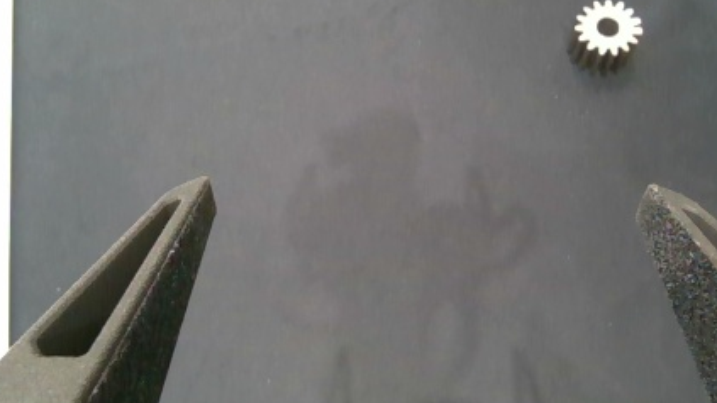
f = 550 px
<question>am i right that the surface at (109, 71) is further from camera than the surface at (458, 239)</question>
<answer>yes</answer>
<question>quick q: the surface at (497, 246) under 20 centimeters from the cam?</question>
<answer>no</answer>
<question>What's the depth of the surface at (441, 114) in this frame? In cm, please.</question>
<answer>~38.8 centimeters</answer>
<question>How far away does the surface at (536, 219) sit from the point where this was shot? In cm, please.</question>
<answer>~35.7 centimeters</answer>
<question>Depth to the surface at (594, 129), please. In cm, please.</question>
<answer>~36.9 centimeters</answer>
